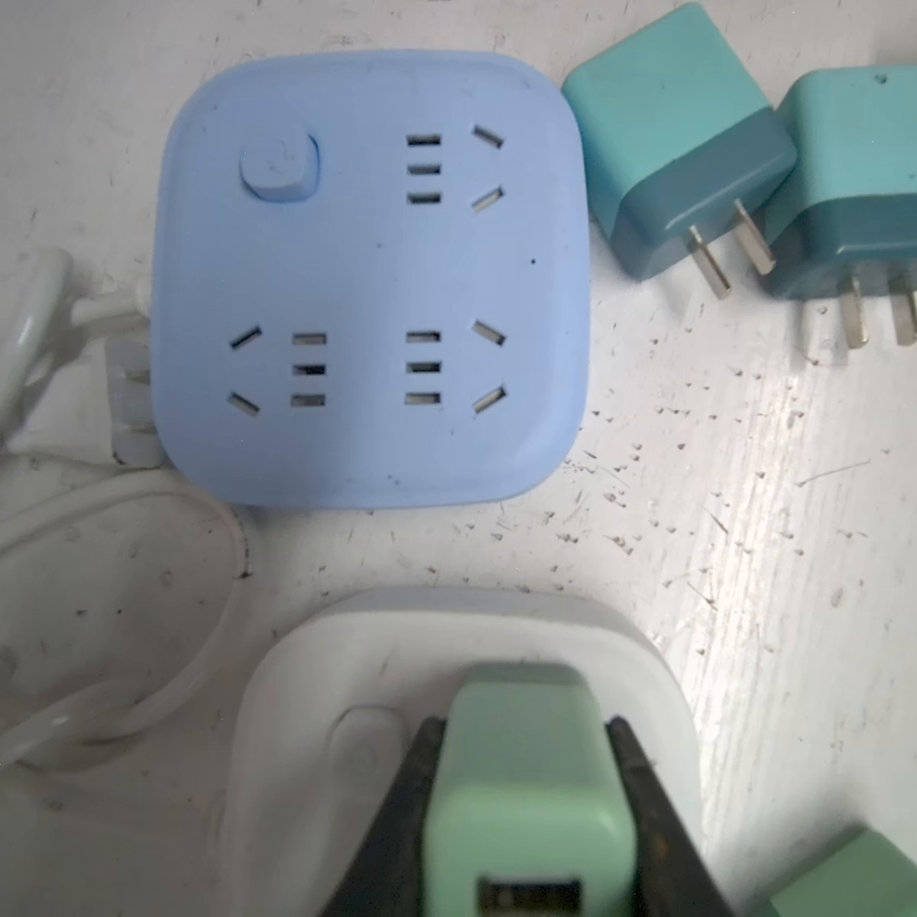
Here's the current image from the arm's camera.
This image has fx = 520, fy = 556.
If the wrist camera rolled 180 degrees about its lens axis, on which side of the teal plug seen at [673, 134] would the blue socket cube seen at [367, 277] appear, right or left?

right

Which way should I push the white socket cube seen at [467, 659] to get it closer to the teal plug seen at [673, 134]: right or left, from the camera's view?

right

